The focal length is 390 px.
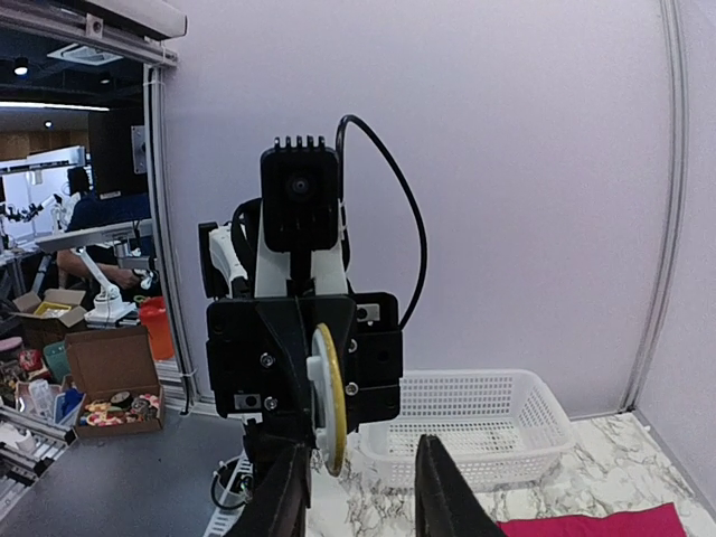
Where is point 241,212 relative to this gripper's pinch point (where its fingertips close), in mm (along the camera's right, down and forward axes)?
(-81, -92, 184)

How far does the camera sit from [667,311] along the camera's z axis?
0.63m

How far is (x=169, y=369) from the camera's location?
901 millimetres

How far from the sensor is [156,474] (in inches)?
22.12

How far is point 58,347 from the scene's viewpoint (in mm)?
1932

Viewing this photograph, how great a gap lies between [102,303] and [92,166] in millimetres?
635

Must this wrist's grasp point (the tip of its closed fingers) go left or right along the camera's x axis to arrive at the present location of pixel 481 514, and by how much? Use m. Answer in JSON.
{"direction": "right", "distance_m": 0.024}

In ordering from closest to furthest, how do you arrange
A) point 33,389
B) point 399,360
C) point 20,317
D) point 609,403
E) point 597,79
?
point 399,360, point 597,79, point 609,403, point 33,389, point 20,317

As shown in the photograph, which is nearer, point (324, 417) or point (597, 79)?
point (324, 417)

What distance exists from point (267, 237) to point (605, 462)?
736 mm

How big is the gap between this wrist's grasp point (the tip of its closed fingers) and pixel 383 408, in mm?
104

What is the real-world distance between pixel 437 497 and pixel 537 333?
74.4 centimetres

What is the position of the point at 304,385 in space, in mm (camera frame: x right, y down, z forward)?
(-15, 41, 128)

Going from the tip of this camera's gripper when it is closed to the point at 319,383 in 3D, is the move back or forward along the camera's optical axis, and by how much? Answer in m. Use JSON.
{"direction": "forward", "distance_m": 0.023}

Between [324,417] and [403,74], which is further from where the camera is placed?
[403,74]

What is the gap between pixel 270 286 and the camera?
20.2 cm

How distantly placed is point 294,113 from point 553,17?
1.688 ft

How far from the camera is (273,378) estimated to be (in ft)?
0.57

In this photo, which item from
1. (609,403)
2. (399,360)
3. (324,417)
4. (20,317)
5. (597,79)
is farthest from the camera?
(20,317)

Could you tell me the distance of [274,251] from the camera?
0.19 m

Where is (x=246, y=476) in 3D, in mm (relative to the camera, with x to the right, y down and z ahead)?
(-178, 365, 590)

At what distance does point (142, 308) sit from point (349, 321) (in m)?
0.94

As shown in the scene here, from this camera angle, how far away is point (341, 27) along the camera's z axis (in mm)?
582

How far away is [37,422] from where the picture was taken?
0.61 m

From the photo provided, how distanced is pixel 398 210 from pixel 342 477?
0.47 m

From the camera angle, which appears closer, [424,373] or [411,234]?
[411,234]

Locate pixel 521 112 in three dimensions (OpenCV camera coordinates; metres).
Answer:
(0.305, -0.271, 0.597)
